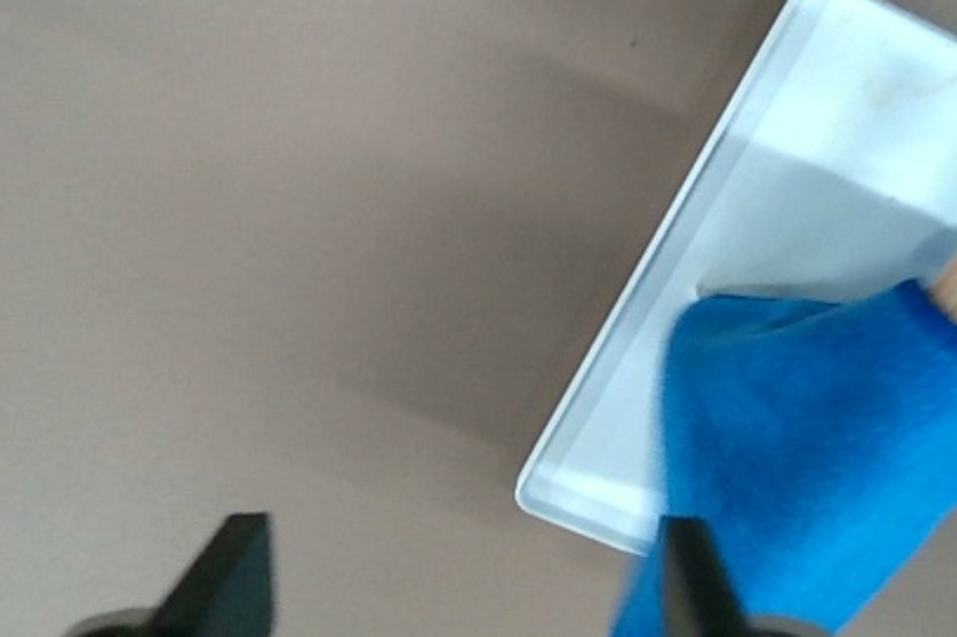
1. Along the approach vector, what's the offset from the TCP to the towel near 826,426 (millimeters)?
Approximately 60 millimeters.
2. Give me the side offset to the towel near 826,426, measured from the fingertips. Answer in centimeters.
Right by 8 centimeters.
